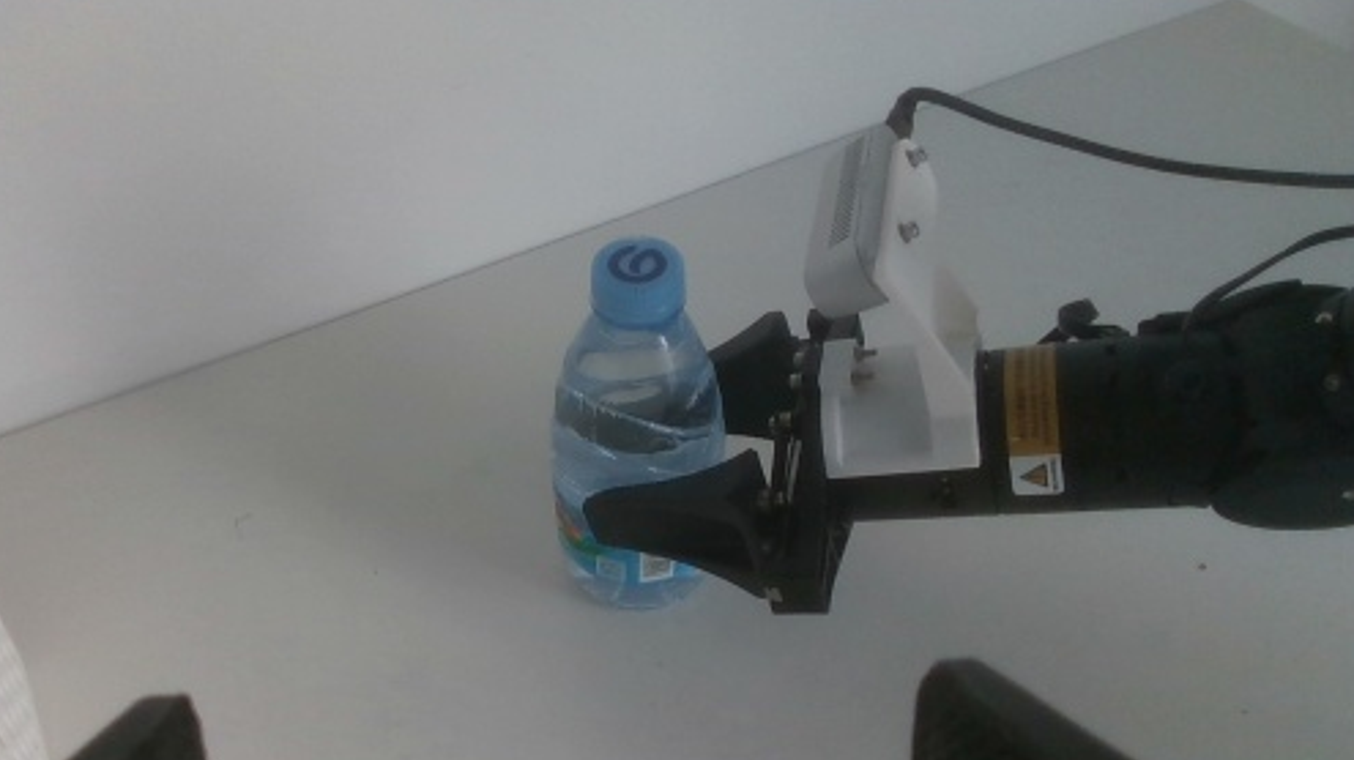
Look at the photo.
Teleop here, how wide is the blue cap @ x=635, y=277 so I can set the jaws? Reply in plain English. Answer: Width-wise, the blue cap @ x=635, y=277 comes in at 31mm.
How far does the blue cap @ x=635, y=277 lie from the point of view of this shot? Reply in plain English. Answer: Measured from the camera, the blue cap @ x=635, y=277 is 414mm away.
